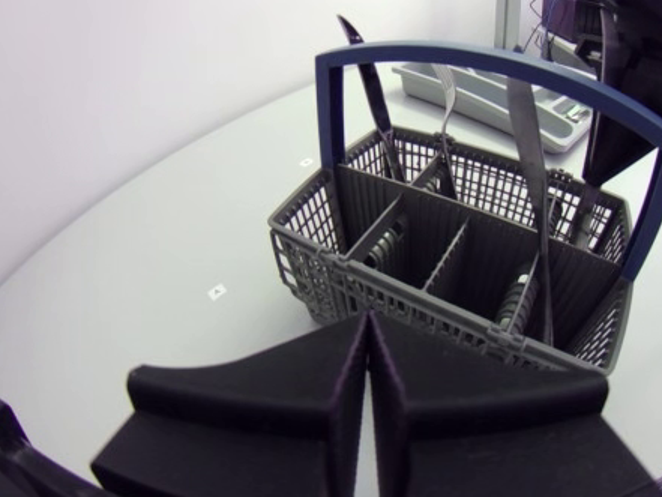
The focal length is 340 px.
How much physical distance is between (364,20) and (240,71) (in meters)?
0.36

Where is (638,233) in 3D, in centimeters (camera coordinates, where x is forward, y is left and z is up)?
(12.3, -15.9, 0.5)

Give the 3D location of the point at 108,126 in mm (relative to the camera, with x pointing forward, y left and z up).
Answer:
(491, 408, 208)

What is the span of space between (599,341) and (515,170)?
14.4 centimetres

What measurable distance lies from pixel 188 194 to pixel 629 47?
0.54 metres

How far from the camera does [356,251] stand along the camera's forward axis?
205 millimetres

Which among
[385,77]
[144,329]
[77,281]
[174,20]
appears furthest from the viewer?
[385,77]

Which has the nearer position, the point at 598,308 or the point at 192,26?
the point at 598,308

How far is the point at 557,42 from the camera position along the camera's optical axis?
3.049 ft

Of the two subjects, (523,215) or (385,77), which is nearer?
(523,215)

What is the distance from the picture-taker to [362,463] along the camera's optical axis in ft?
0.69

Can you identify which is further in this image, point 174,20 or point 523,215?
point 174,20

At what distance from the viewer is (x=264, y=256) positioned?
1.203 ft

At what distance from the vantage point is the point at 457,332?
0.521ft

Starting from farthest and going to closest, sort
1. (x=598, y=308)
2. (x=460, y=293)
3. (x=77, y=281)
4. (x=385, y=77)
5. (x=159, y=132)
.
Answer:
(x=385, y=77) > (x=159, y=132) > (x=77, y=281) > (x=460, y=293) > (x=598, y=308)

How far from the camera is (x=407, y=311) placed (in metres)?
0.18

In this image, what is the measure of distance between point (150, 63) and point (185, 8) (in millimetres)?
119

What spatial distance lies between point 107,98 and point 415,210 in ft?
1.85

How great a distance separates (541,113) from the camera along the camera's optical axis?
1.457ft

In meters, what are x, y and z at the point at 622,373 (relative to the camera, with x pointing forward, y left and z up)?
(0.199, -0.246, -0.115)

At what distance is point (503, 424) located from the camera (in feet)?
0.12

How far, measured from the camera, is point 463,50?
0.419 feet

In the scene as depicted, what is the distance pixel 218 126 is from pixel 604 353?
0.71 metres
